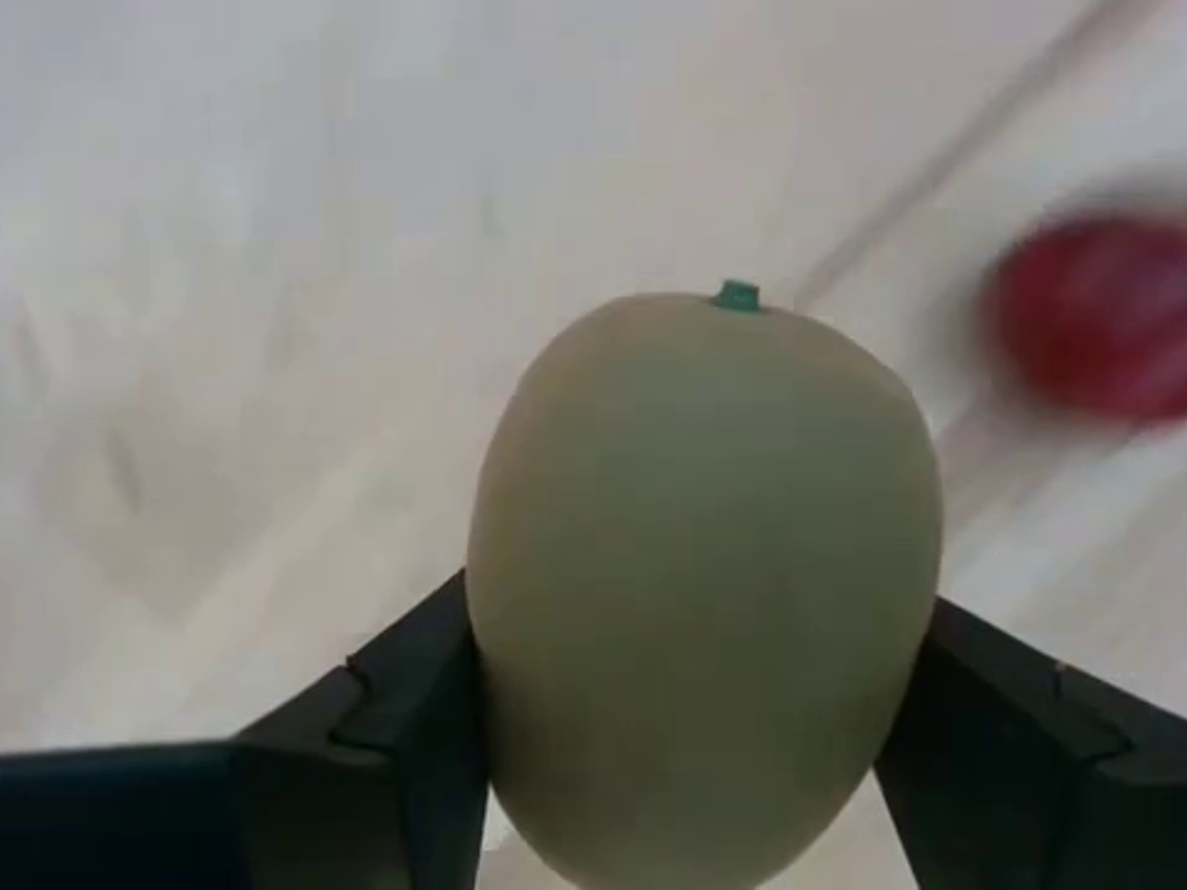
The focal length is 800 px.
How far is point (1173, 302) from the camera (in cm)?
13.8
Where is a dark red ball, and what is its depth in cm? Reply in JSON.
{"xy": [1116, 310], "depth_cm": 14.1}
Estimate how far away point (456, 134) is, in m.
0.18
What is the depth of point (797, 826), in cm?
8.5
